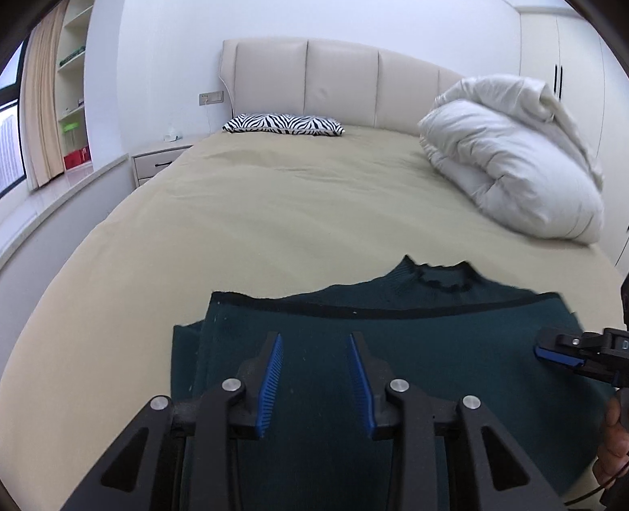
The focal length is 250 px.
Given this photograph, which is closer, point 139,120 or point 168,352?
point 168,352

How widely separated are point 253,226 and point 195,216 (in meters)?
0.102

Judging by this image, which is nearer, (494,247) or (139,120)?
(494,247)

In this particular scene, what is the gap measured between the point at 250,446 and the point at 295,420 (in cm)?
3.3

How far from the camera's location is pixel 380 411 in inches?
2.56

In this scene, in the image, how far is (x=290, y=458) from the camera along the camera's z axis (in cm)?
10.8

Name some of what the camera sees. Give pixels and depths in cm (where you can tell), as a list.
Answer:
- headboard (336,83): 113.6 cm
- bed (252,219): 33.9 cm
- dark green sweater (393,349): 17.7 cm
- zebra-pattern pillow (283,125): 100.3 cm
- white duvet (510,156)

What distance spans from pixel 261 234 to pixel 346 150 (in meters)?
0.586

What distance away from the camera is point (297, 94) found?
116.1 centimetres

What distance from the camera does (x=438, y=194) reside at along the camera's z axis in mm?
521

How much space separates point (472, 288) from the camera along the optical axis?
9.67 inches

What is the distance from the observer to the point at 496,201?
0.441 meters

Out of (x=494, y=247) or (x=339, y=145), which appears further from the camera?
(x=339, y=145)

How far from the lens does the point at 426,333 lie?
0.631 feet

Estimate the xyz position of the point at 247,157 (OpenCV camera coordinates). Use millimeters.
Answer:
(-174, -260, 601)

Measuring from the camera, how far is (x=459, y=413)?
58 millimetres

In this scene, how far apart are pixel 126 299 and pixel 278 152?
0.547 m

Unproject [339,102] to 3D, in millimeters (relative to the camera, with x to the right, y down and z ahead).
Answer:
(140, -859, 1201)
